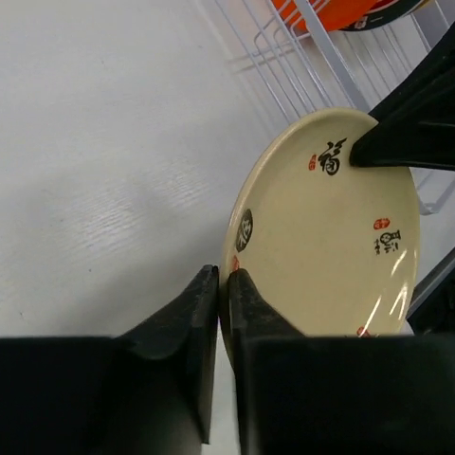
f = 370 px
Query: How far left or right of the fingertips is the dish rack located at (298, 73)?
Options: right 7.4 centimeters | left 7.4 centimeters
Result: right 7.4 centimeters
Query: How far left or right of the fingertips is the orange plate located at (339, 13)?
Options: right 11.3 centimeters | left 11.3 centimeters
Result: right 11.3 centimeters
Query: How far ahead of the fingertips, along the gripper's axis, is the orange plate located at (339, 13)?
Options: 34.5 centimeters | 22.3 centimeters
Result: 34.5 centimeters
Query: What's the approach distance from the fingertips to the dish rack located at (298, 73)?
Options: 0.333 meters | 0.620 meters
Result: 0.333 meters
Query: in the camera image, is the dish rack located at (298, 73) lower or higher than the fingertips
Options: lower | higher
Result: higher
